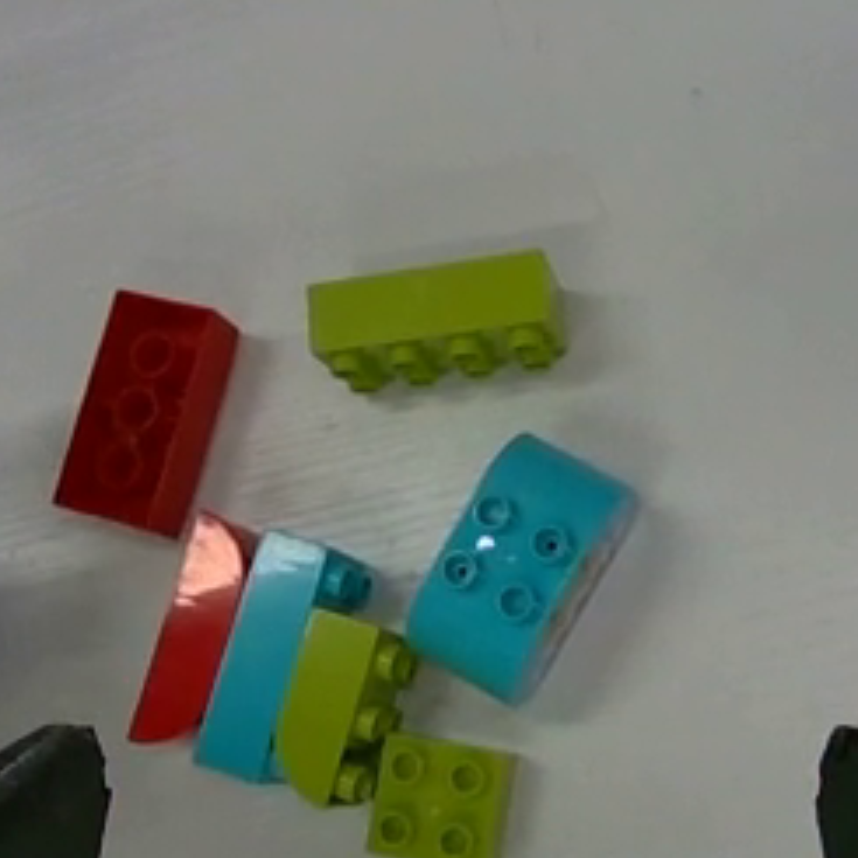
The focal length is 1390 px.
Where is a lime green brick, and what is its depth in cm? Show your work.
Position in the image: (453, 316)
Endpoints: (310, 339), (560, 307)
Size in pixels = √((560 - 310)² + (339 - 307)²) = 252 px
Physical size ≈ 6.5 cm
Distance from the camera = focal length × physical size / size in pixels = 1390 × 6.5 / 252 = 35.9 cm
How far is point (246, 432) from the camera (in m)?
0.392
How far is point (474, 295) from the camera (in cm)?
35.0
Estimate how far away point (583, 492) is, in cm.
33.2
